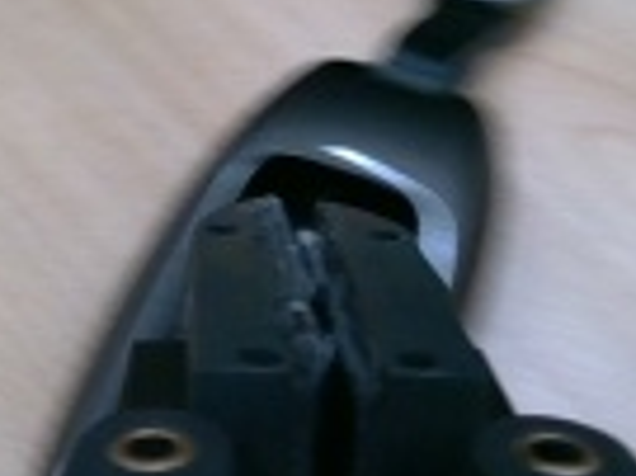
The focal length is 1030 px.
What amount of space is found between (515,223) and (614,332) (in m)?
0.02

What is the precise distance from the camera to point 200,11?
6.85 inches

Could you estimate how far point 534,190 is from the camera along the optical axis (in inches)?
6.01

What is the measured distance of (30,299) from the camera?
0.14 m

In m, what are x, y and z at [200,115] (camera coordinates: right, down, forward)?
(-0.019, -0.019, 0.160)

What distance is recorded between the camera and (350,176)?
0.408 feet

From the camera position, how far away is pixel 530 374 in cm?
13.5

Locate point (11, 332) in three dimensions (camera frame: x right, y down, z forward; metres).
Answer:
(-0.042, 0.013, 0.137)

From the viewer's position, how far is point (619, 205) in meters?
0.15

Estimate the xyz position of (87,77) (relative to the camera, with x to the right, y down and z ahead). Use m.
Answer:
(-0.038, -0.026, 0.165)

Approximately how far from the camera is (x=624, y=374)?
0.445 feet

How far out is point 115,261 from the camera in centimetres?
14.4

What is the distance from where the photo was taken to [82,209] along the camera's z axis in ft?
0.49
